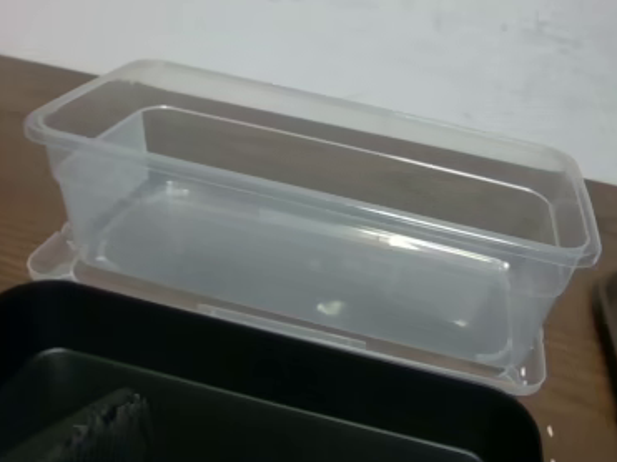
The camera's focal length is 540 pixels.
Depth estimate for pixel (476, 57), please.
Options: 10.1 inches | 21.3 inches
21.3 inches
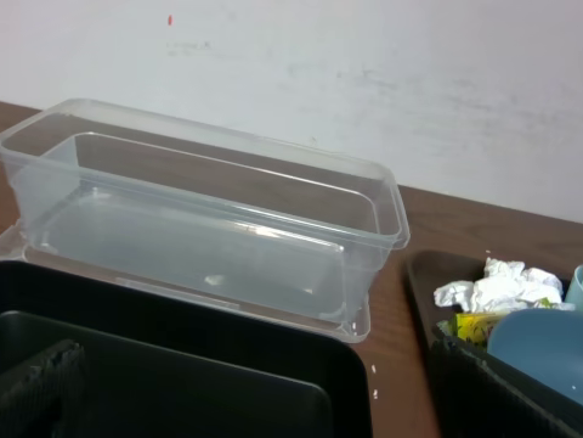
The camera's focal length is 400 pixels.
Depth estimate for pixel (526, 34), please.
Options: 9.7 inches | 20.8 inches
20.8 inches
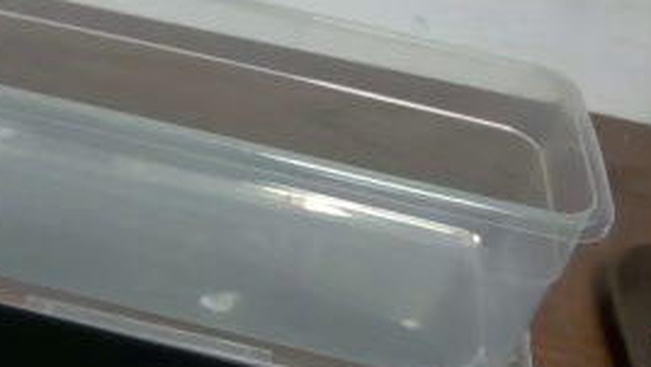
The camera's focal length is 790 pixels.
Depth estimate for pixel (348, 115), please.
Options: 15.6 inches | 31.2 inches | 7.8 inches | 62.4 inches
15.6 inches
